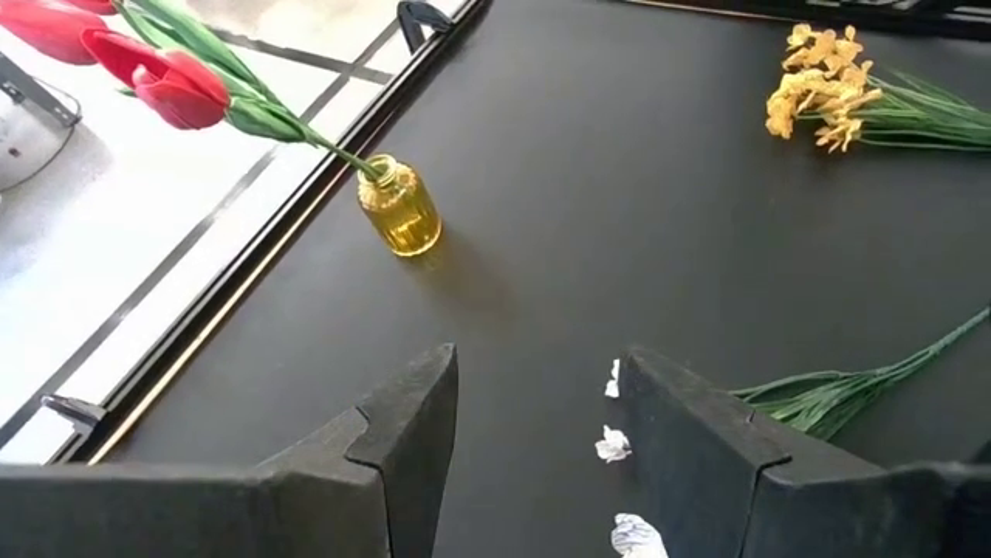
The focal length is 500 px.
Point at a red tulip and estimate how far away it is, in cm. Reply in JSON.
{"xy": [177, 86], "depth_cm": 20.9}
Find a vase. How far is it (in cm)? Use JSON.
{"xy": [394, 199], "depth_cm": 44.5}
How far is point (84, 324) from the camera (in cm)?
173.2
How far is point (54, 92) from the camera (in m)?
2.631
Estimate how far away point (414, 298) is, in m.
0.475
